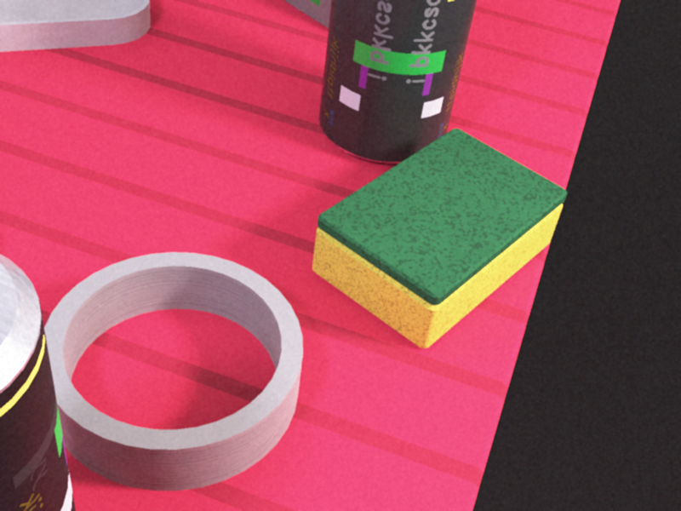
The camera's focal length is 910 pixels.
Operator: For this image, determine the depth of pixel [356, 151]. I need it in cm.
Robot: About 44.3 cm.
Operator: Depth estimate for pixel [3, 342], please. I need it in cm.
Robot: About 17.5 cm.
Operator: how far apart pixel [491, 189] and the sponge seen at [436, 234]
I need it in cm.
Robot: About 4.2 cm.
